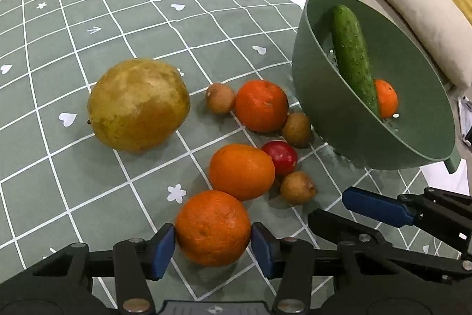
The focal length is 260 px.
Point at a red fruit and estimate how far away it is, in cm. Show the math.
Position in the image: (280, 157)
Opposite edges: (273, 140), (290, 173)
Size in the image = √((290 - 273)² + (173 - 140)²) = 37 px
Real size ≈ 2.7 cm
Depth = focal length × real size / size in the image = 260 × 2.7 / 37 = 19.0 cm
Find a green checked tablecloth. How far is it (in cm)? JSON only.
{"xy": [36, 36], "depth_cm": 20.6}
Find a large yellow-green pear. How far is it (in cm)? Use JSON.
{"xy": [139, 103], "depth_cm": 14.1}
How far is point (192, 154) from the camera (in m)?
0.197
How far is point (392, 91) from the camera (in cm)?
23.1
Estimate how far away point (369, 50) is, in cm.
26.0
